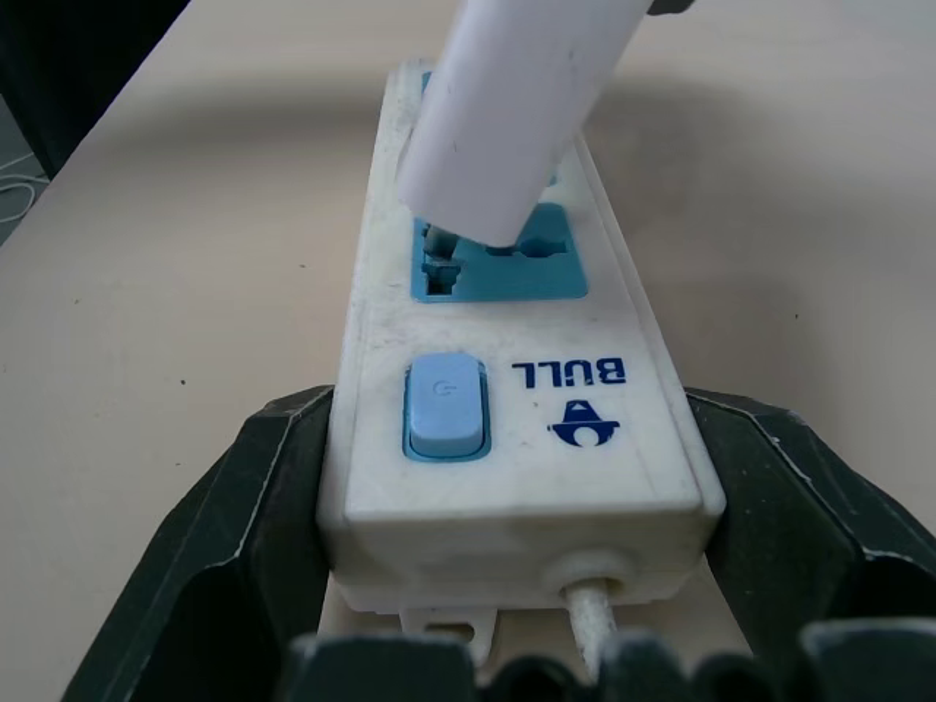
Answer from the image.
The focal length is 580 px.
Could you tell me the width of the blue switch @ (446,388)?
=> 1.1cm
